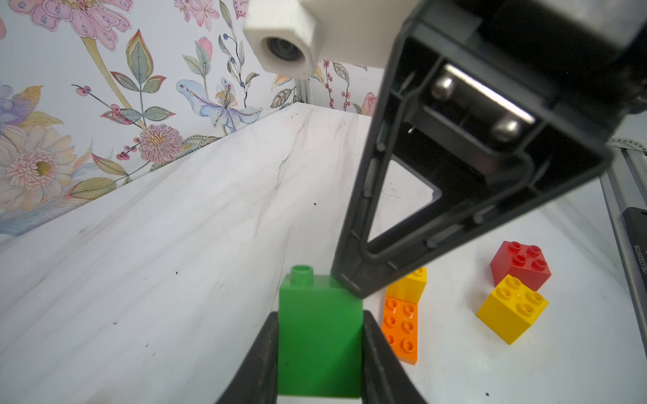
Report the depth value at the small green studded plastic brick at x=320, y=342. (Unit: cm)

It's 8.2 centimetres away.

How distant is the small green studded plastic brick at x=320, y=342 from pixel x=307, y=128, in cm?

It comes to 54.5 centimetres.

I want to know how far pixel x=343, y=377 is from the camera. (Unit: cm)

I'd say 8.1 centimetres.

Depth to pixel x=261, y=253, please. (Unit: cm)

Roughly 29.8 centimetres from the viewpoint.

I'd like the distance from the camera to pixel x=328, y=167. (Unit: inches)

17.3 inches or so.

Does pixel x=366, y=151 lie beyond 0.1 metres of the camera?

Nope.

